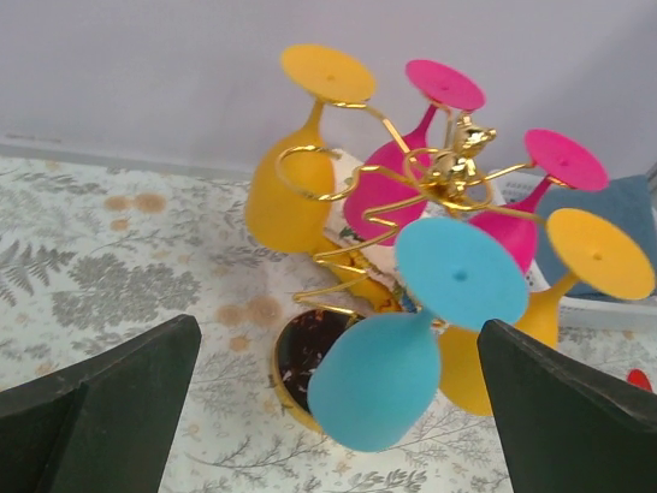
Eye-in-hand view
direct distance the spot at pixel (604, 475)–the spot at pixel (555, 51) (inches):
28.6
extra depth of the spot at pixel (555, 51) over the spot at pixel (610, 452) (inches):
23.3
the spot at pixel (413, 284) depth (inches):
8.8
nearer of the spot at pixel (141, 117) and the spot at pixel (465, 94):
spot at pixel (465, 94)
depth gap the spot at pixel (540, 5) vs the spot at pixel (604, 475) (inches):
21.2
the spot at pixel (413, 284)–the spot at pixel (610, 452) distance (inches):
5.9
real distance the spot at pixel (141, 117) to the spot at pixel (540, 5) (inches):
21.7
